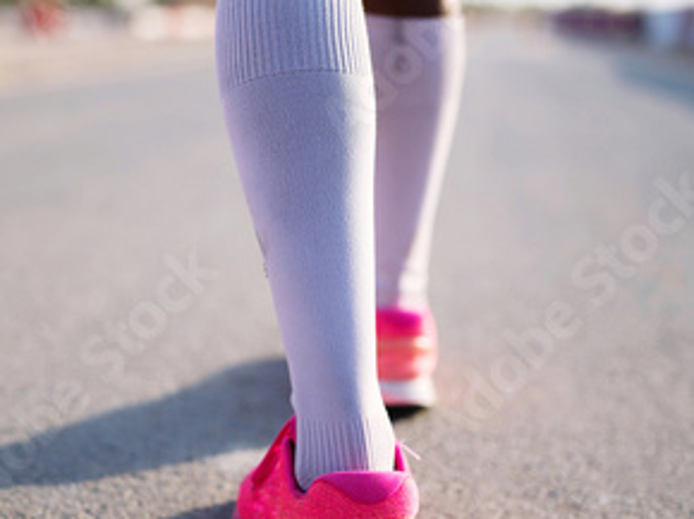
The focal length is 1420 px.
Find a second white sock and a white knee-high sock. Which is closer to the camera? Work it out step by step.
Second white sock: pixel (412, 144), depth ~ 125.1 cm
White knee-high sock: pixel (312, 187), depth ~ 92.1 cm
Depths: 92.1 < 125.1
Closer: white knee-high sock
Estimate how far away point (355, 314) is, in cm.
92.4
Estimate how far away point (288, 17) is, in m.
0.928
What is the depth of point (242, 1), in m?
0.945
